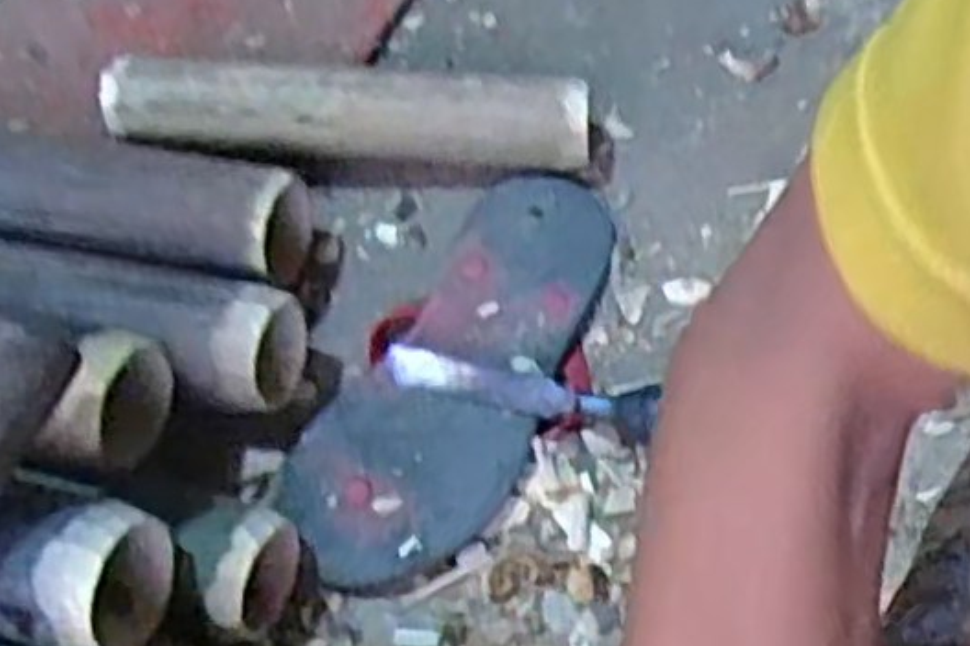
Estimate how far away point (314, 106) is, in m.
0.630
